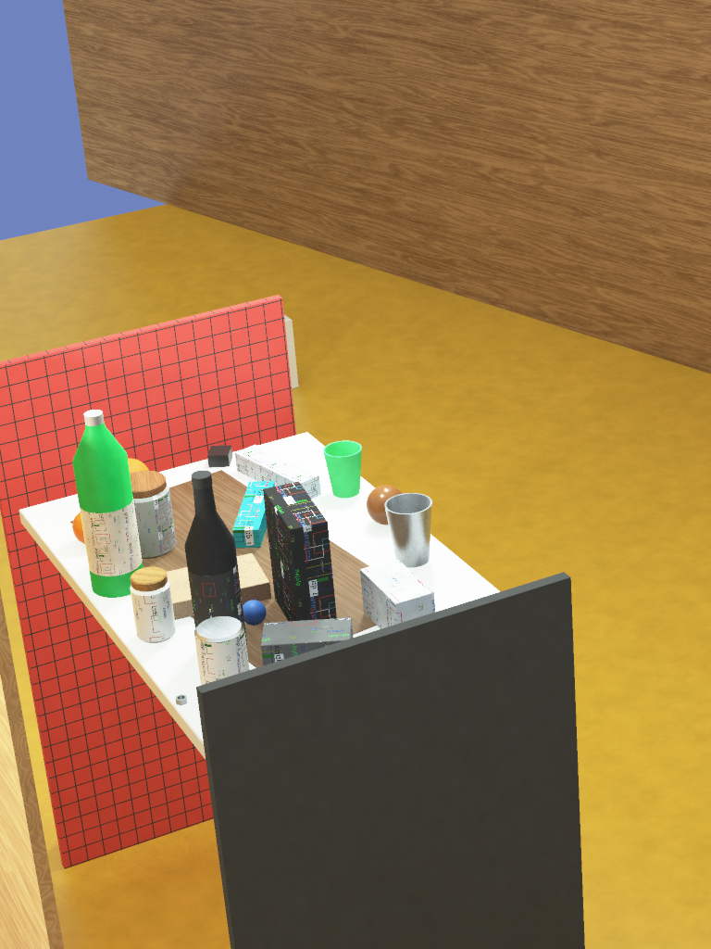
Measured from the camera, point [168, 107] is 7.75 m away.
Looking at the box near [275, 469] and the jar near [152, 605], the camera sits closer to the jar.
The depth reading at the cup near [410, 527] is 3.27 m.
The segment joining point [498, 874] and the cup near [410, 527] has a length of 0.57 m.
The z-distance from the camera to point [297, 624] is 3.03 m.
